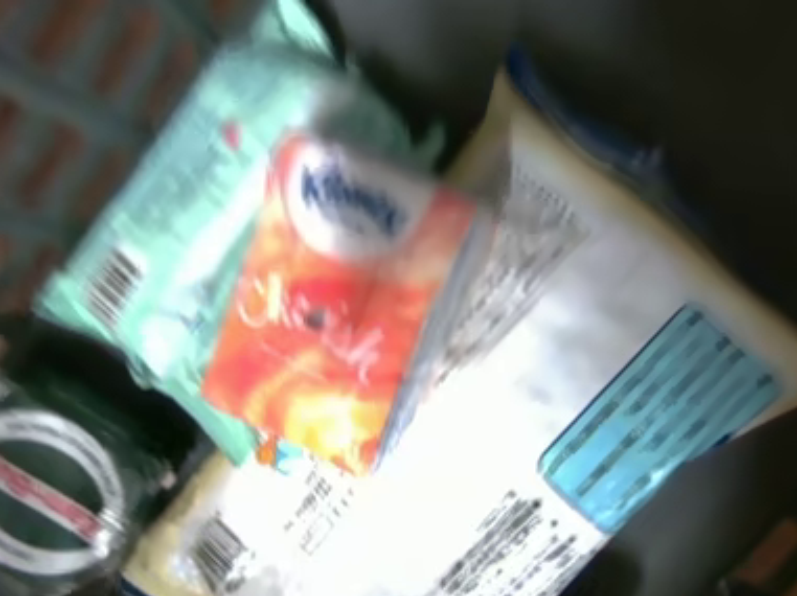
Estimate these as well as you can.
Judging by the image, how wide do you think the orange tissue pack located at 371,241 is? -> Approx. 5.3 centimeters
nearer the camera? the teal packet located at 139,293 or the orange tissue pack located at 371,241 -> The orange tissue pack
